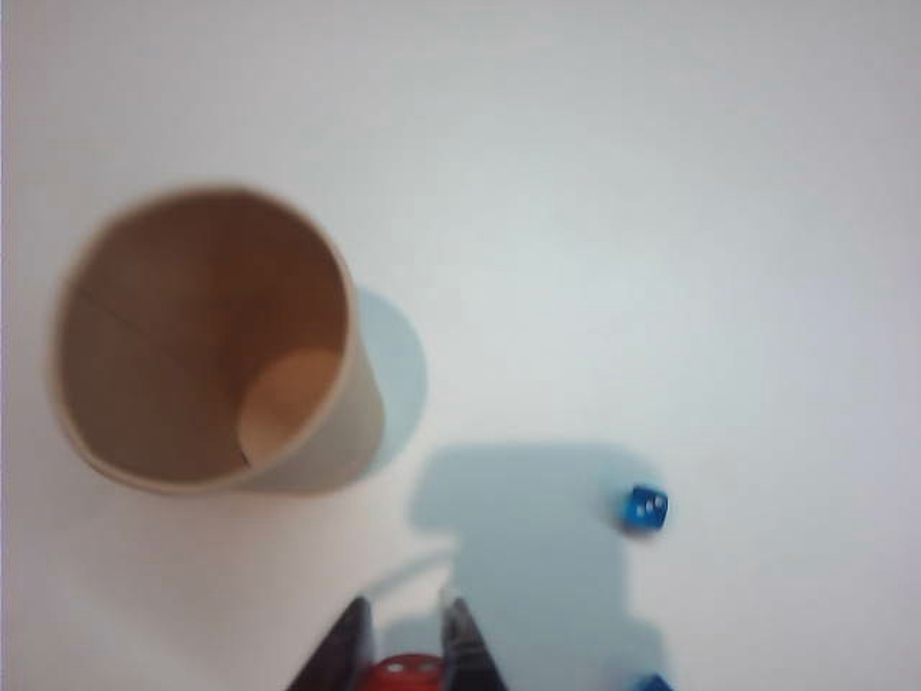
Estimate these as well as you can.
How far away does the dice at 648,504 sit from the point where this was shot? Reply in plain English.
=> Maybe 0.221 m.
How far should the jaws open to grab the dice at 648,504? Reply in plain English.
=> I'd say 0.013 m.
